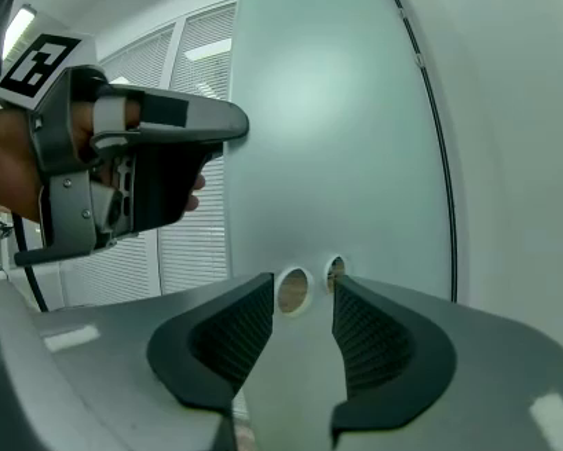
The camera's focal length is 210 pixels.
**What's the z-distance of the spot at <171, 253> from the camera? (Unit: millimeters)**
927

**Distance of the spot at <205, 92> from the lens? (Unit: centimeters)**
83.6

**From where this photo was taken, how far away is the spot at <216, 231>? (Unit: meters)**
0.864

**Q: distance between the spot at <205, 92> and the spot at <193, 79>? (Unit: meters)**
0.136

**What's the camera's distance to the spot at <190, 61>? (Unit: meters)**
0.848

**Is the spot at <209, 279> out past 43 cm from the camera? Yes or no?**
Yes

